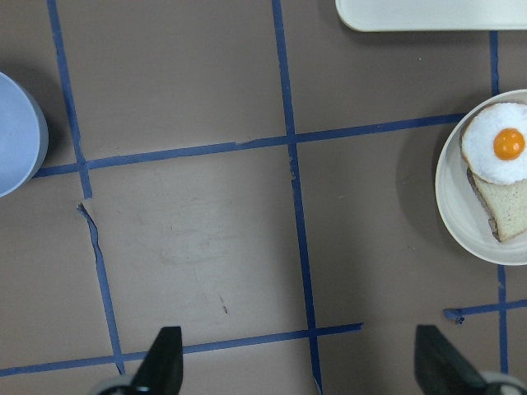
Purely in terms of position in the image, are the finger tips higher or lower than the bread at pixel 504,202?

lower

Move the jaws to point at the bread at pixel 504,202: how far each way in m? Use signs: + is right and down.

[+0.259, -0.022]

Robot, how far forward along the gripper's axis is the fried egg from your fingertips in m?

0.271

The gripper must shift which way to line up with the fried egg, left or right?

right

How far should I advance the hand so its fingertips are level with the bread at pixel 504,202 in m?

0.284

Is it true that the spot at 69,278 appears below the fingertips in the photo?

no

